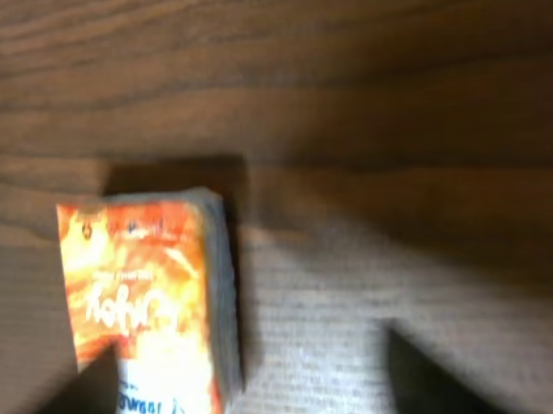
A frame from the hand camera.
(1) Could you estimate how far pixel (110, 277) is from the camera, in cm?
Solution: Estimated at 12 cm.
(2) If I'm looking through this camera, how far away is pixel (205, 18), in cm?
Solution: Pixel (205, 18) sits about 14 cm away.
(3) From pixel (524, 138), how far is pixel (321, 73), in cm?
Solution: I'd say 6 cm.
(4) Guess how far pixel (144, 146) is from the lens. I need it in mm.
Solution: It's 147 mm away.
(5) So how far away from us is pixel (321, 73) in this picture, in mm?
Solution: About 128 mm from the camera.
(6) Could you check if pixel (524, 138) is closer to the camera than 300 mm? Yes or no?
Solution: yes
